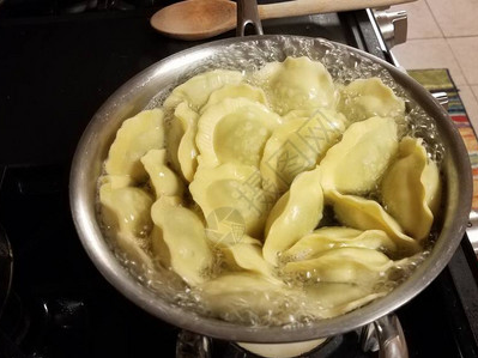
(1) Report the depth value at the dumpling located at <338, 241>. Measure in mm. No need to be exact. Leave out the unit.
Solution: 469
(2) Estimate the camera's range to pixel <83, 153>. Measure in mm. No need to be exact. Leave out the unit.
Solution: 488
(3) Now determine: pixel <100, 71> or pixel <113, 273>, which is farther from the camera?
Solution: pixel <100, 71>
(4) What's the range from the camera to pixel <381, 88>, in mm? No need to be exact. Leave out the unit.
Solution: 528
